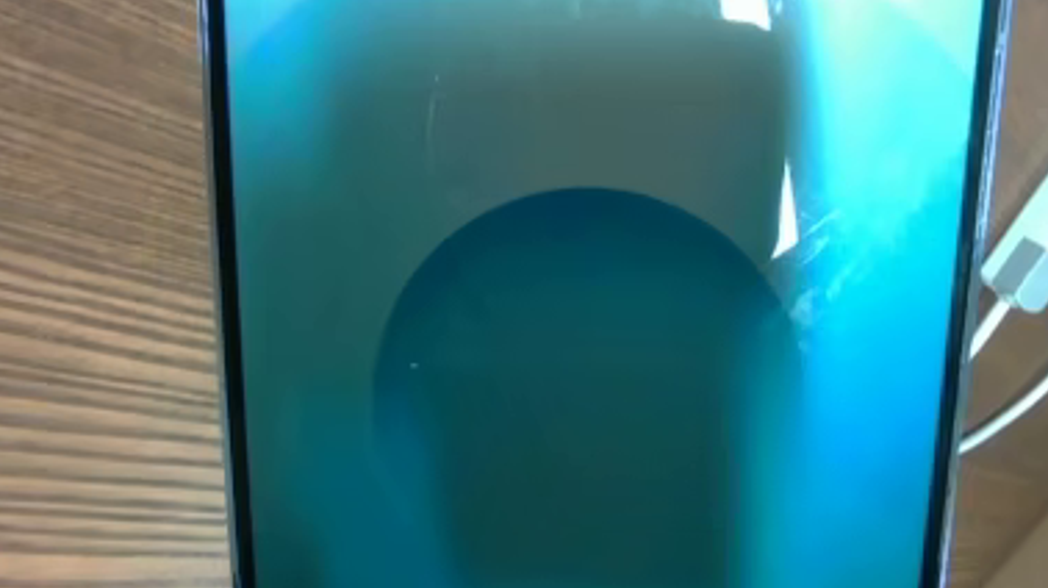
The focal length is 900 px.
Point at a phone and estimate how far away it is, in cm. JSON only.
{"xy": [608, 101], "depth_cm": 7.7}
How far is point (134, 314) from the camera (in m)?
0.24
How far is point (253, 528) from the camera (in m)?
0.09
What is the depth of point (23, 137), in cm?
19.8
